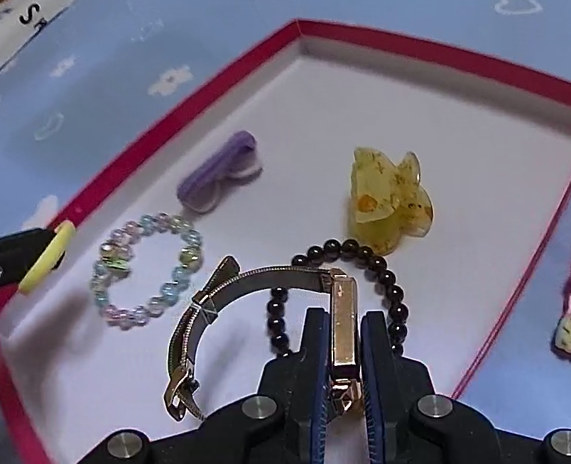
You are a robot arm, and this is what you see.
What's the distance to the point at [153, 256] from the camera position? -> about 22.0 cm
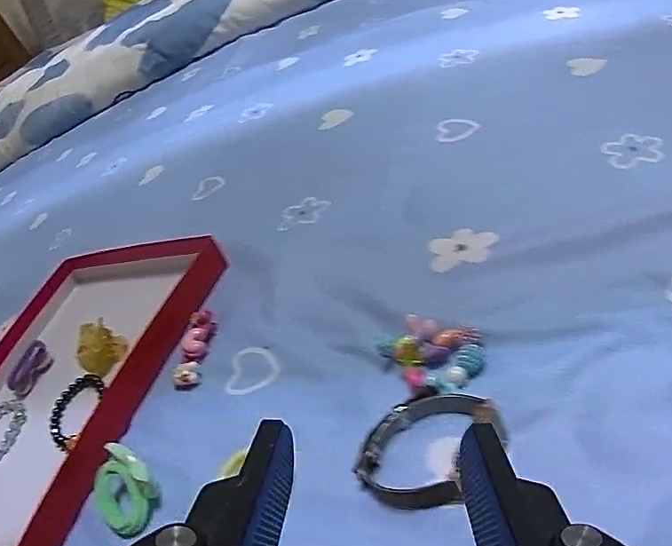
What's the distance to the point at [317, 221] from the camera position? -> about 40.3 cm
